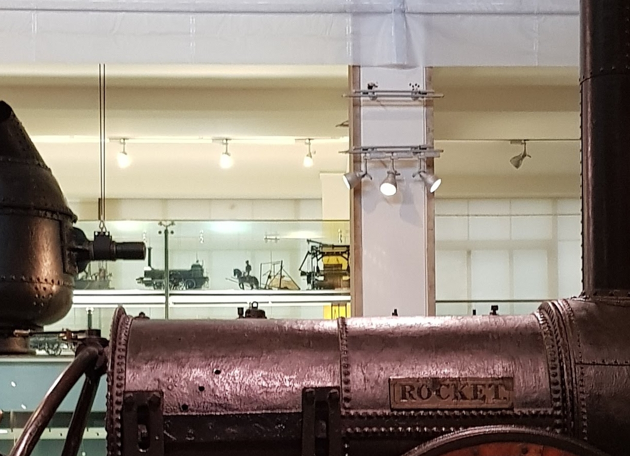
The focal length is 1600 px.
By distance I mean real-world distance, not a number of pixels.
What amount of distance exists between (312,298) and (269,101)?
2459 mm

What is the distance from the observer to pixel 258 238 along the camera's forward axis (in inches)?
496

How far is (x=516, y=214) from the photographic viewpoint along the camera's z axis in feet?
62.9

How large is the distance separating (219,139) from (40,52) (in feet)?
13.1

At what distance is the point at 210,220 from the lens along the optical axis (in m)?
14.2

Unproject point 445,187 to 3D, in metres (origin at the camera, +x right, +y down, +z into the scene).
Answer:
(1.50, -0.46, 18.43)

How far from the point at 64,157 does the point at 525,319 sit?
35.5ft

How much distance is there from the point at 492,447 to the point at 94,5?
22.8 ft

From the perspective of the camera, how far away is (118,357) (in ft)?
19.1

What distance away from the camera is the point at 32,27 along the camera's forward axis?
11507 millimetres

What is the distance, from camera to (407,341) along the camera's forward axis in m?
5.82

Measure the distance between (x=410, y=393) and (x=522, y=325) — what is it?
508 mm

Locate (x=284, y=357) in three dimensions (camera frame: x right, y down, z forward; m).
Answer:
(-0.11, 0.47, 5.78)

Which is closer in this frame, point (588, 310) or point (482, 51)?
point (588, 310)

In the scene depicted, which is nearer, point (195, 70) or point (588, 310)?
point (588, 310)

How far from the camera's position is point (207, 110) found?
47.2ft

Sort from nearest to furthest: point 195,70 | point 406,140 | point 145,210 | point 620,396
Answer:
point 620,396 → point 406,140 → point 195,70 → point 145,210

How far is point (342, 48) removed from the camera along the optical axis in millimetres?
11550

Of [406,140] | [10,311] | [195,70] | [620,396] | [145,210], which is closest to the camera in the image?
[620,396]

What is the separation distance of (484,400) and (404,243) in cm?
585

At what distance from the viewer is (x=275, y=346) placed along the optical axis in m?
5.82

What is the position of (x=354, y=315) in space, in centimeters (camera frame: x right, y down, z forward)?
(28, 63, 1150)

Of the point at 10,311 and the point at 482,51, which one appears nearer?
the point at 10,311
